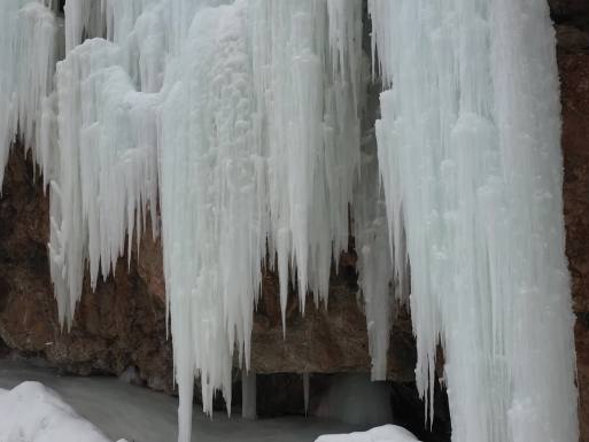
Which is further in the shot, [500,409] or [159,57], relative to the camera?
[159,57]

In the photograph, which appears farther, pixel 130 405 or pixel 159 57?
pixel 130 405

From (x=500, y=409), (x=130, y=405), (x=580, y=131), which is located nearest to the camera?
(x=500, y=409)

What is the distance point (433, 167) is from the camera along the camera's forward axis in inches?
163

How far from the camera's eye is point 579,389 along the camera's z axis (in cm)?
485

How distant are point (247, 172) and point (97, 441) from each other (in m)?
2.43

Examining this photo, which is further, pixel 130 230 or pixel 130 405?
pixel 130 405

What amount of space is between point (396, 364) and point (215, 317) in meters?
1.68

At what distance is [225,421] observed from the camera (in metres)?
6.99

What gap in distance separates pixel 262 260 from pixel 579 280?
221 cm

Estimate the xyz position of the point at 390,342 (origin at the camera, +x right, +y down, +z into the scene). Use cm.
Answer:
(76, 95, 590)

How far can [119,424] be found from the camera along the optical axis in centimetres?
655

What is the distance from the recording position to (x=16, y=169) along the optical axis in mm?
7016

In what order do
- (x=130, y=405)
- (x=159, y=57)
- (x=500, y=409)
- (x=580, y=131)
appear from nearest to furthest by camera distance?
(x=500, y=409)
(x=580, y=131)
(x=159, y=57)
(x=130, y=405)

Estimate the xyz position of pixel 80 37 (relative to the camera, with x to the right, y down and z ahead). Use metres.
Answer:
(-1.86, -1.60, 6.43)

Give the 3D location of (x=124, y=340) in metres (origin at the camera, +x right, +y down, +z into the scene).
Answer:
(-1.70, 1.19, 7.41)

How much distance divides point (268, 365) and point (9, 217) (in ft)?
9.84

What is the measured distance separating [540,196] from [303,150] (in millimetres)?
1540

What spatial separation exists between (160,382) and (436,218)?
4.23 metres

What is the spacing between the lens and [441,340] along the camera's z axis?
165 inches

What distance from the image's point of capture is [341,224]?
507cm

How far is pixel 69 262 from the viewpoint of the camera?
6.46m

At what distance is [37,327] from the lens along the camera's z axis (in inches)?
296
